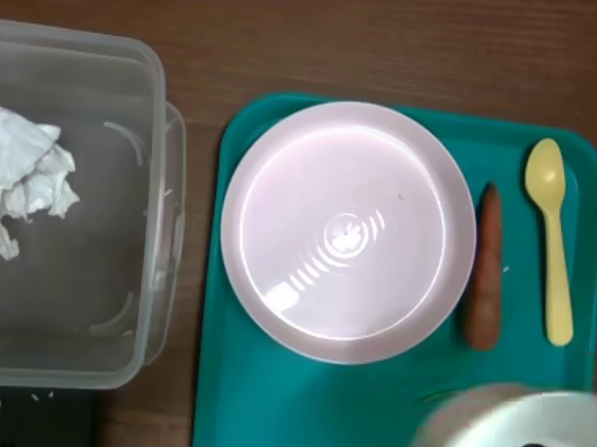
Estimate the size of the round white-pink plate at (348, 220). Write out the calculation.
Real span ≈ 18.8 cm
Opposite edges: (348, 102), (348, 363)
Apparent span = 363 - 102 = 261 px
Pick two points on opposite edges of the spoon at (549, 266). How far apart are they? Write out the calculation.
Real span ≈ 15.8 cm
Opposite edges: (543, 140), (554, 344)
Apparent span = sqrt((554 - 543)^2 + (344 - 140)^2) = 204 px
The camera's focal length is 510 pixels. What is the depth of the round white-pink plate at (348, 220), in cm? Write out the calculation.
Depth = focal length * real span / apparent span = 510 * 18.8 / 261 = 36.7 cm
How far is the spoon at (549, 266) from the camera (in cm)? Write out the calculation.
Depth = focal length * real span / apparent span = 510 * 15.8 / 204 = 39.5 cm
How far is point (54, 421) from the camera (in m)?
0.359
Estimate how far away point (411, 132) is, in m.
0.372
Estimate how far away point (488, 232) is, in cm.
38.0
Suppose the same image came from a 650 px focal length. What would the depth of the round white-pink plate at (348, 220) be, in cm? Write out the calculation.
Depth = focal length * real span / apparent span = 650 * 18.8 / 261 = 46.8 cm
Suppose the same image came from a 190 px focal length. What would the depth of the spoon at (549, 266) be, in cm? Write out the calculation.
Depth = focal length * real span / apparent span = 190 * 15.8 / 204 = 14.7 cm
